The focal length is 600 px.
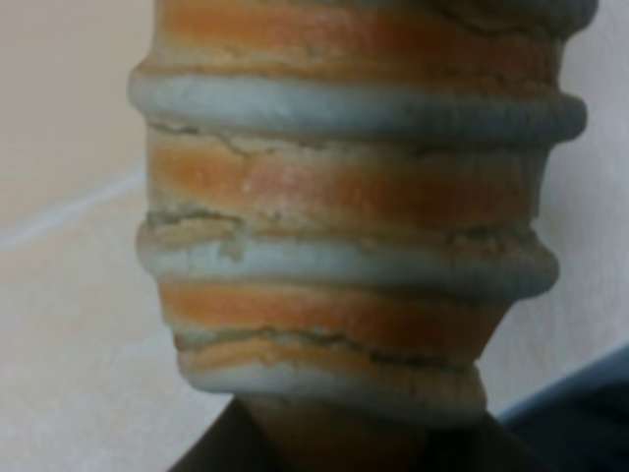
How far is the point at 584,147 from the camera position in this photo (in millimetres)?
319

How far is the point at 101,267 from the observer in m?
0.272

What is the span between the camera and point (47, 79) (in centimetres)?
24.4

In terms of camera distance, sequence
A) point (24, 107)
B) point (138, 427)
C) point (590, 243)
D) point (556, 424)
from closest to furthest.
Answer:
point (24, 107)
point (138, 427)
point (590, 243)
point (556, 424)

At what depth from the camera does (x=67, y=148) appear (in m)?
0.254

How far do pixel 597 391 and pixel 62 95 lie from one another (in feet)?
1.143

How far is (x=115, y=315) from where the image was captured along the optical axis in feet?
0.920

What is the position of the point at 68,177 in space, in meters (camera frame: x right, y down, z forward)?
(-0.105, -0.024, 0.257)

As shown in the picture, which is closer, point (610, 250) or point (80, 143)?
point (80, 143)

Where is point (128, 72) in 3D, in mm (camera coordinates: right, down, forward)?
(-77, -67, 251)

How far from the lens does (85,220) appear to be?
265mm

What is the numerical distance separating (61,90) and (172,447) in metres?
0.181

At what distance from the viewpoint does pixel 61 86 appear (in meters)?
0.246

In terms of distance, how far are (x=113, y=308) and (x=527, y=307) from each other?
0.733ft

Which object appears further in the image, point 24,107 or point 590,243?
point 590,243

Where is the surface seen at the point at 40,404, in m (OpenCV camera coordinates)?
(-0.128, 0.081, 0.284)

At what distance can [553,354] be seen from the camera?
35.6 centimetres

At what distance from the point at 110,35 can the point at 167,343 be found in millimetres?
142

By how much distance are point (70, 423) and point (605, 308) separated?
0.986 ft

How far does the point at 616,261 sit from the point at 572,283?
3.0 cm

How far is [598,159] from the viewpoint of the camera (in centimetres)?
32.3

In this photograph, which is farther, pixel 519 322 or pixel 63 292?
pixel 519 322

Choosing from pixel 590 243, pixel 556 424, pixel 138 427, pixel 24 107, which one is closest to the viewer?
pixel 24 107
